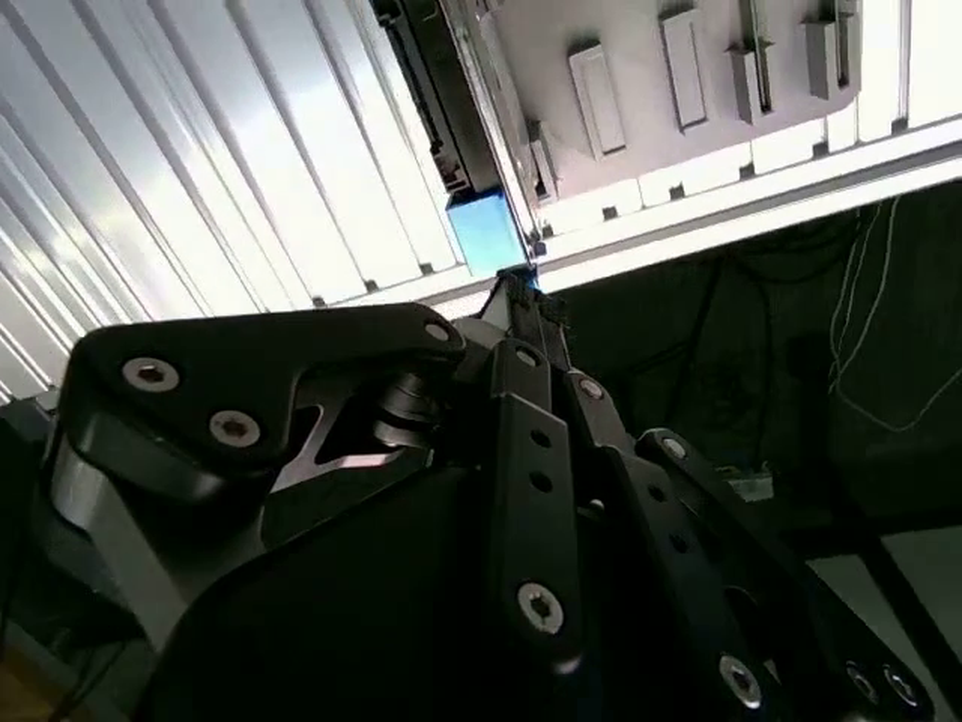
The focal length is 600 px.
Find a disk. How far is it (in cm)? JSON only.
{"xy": [484, 229], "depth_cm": 20.2}
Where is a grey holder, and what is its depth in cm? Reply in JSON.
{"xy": [707, 136], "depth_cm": 31.9}
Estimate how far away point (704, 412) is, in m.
1.448
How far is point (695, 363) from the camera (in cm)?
137.7
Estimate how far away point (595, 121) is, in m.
0.313
